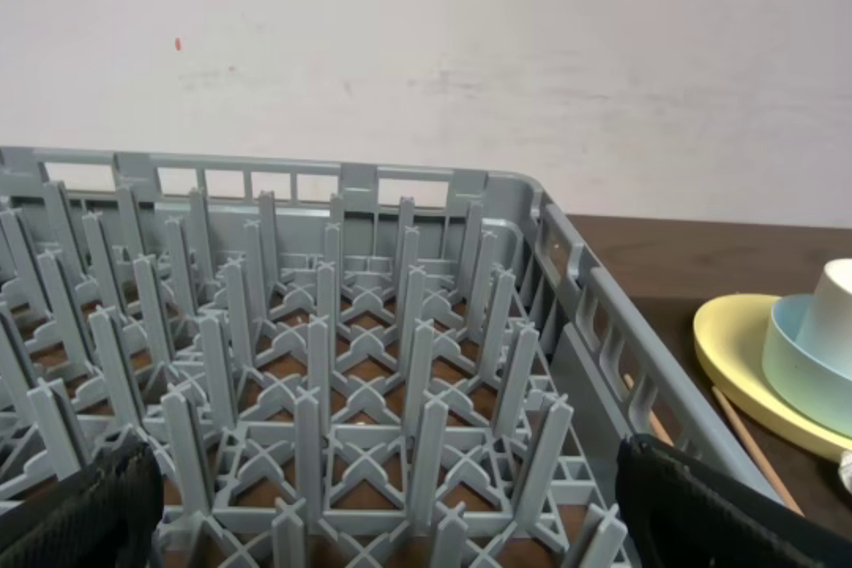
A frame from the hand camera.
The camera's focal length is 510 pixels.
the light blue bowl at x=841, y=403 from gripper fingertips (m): 0.356
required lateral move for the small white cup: right
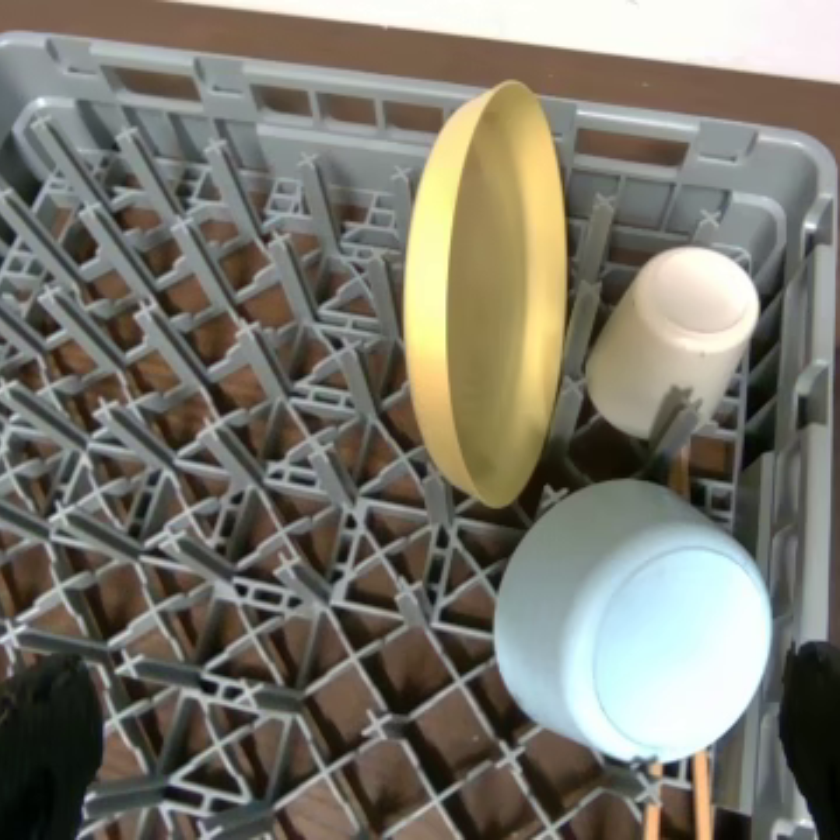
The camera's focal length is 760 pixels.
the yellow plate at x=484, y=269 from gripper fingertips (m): 0.299
